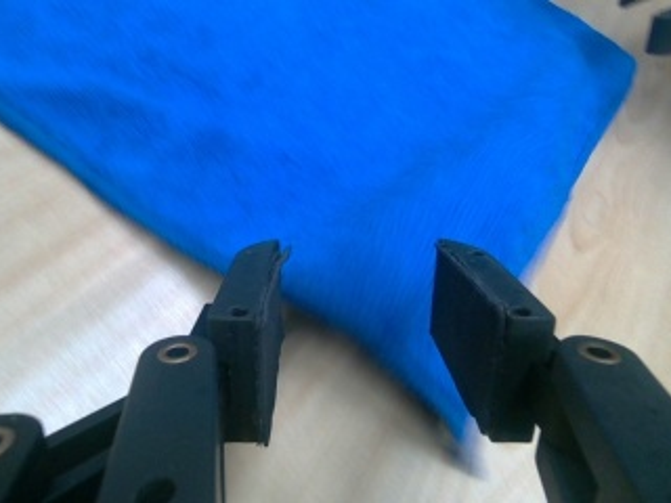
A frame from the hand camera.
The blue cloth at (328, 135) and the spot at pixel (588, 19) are 0.260 m apart.
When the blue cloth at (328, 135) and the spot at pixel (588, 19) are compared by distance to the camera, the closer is the blue cloth at (328, 135).
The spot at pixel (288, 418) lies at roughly 0.124 m from the camera.
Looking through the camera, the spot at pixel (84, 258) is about 0.123 m away.
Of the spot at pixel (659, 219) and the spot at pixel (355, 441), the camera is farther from the spot at pixel (659, 219).
